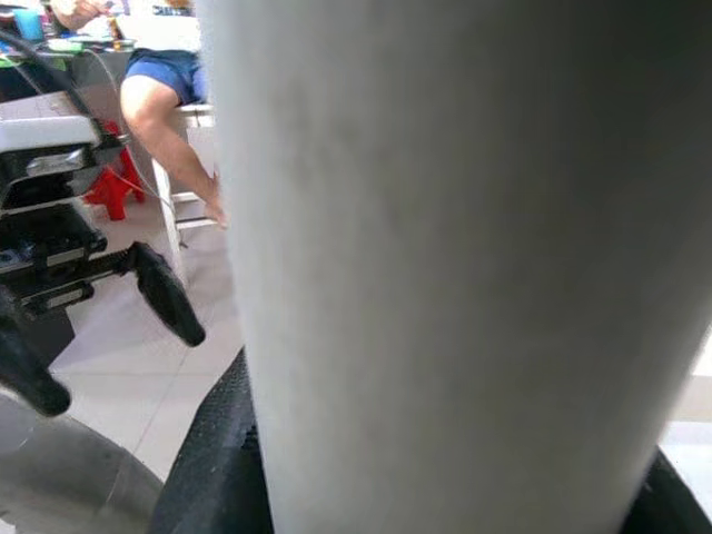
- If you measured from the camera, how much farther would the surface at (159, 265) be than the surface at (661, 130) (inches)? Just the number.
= 8.3
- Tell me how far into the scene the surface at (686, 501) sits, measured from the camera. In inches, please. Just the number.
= 2.4
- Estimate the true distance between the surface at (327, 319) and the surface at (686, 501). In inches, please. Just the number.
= 2.2
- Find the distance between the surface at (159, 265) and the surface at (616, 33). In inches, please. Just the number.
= 10.0
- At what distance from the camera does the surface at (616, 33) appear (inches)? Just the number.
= 1.6
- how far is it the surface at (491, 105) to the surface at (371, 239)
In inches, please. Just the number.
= 0.7
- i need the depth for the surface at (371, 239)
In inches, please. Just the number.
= 1.9
